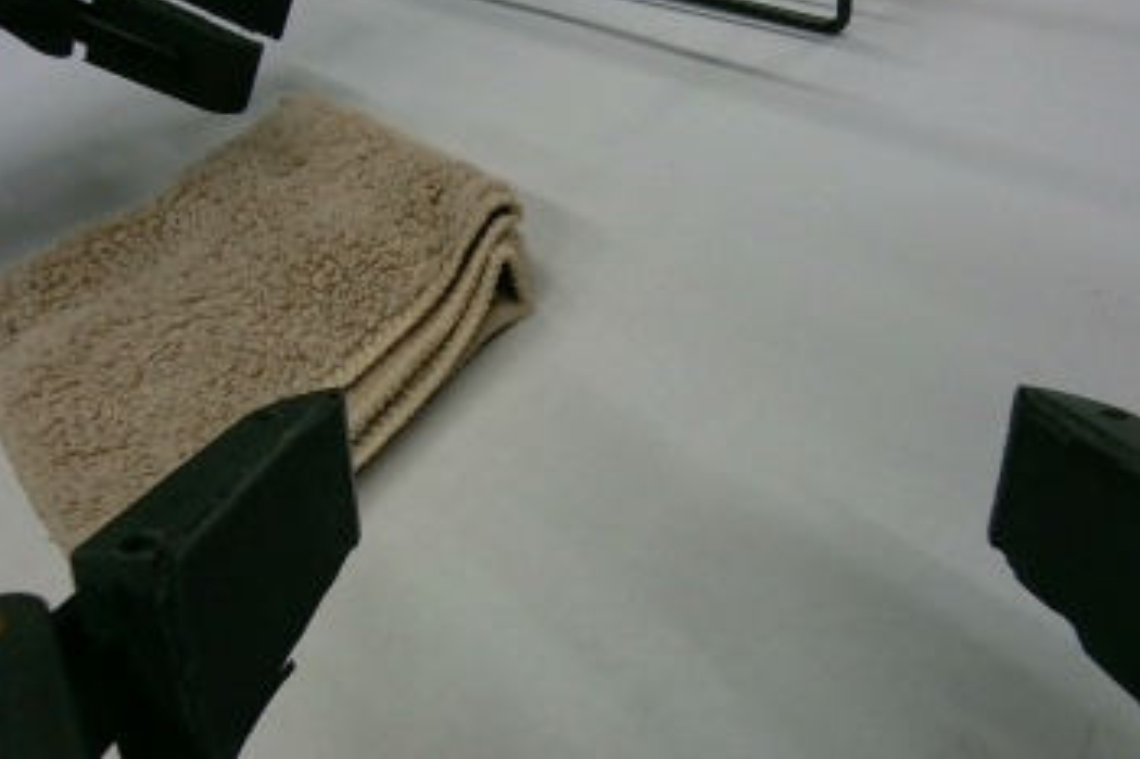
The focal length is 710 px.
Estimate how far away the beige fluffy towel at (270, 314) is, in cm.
16.4
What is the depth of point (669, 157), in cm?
20.2
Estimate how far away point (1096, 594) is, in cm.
7.7
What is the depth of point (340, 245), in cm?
18.3
